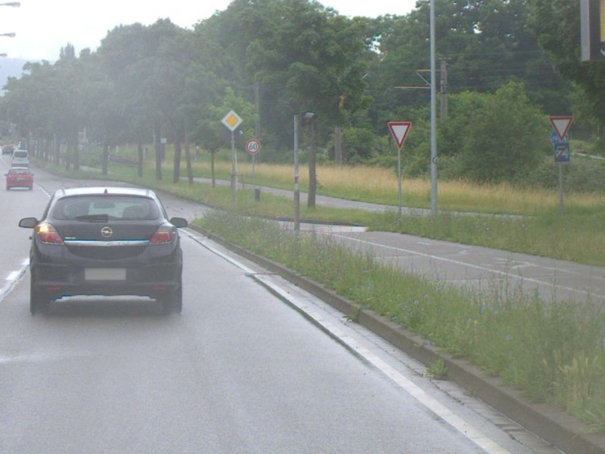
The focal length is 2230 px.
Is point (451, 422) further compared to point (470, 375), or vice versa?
point (470, 375)

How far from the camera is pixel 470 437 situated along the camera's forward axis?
12.8 meters

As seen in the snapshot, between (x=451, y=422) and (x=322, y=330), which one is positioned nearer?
(x=451, y=422)

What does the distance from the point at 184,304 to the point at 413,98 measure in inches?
1479

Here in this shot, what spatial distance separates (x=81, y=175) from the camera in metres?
23.7

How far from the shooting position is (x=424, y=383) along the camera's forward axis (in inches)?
642

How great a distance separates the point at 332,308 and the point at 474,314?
6.60m

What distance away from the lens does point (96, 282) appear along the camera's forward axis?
23636mm

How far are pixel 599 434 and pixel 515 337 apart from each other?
4045mm

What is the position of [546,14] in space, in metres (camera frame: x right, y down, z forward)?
(7.26, -6.29, 66.87)

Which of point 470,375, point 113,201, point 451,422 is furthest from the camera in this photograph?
point 113,201

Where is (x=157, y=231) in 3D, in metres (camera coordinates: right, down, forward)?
(-1.54, 0.04, 23.66)

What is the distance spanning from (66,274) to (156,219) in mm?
1114

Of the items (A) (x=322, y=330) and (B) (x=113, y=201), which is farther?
(B) (x=113, y=201)

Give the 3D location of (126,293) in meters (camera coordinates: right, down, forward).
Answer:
(-1.87, 0.70, 23.71)

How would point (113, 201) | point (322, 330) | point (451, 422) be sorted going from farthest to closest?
point (113, 201), point (322, 330), point (451, 422)

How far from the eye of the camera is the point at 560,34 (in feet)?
219

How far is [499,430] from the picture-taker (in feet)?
43.9

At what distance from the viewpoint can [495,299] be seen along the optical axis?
18169 mm

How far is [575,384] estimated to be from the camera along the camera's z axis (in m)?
13.8

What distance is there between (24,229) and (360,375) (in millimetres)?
7638

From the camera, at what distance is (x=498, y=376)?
51.8 feet

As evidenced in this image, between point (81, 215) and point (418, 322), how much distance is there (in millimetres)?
4560
